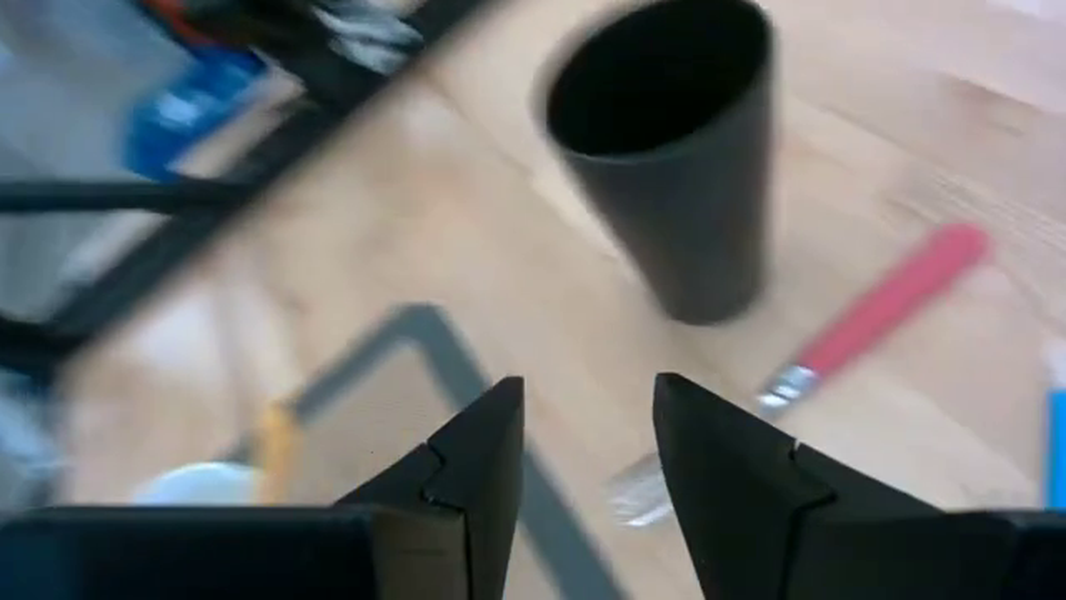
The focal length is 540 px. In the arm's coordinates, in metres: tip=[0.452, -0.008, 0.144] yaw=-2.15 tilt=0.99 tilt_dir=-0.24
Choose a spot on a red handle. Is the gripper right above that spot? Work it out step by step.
Red handle: pixel (926, 274)
Where the gripper would land: (719, 517)
Error right in the picture: about 0.102 m
Error up in the picture: about 0.089 m
Picture right, in the arm's axes = (cos(yaw), sin(yaw)) = (cos(-2.15), sin(-2.15)) = (-0.547, -0.837)
Picture up, in the arm's axes = (-sin(yaw), cos(yaw)) = (0.837, -0.547)
Move = error right * picture right + error up * picture up = 0.102 * (-0.547, -0.837) + 0.089 * (0.837, -0.547) = (0.019, -0.134) m
Goal = tip + move = (0.452, -0.008) + (0.019, -0.134) = (0.471, -0.142) m
Distance to move = sqrt(0.019^2 + (-0.134)^2) = 0.135 m
Lined up (within 0.02 m)? 0.135 >= 0.02, so no
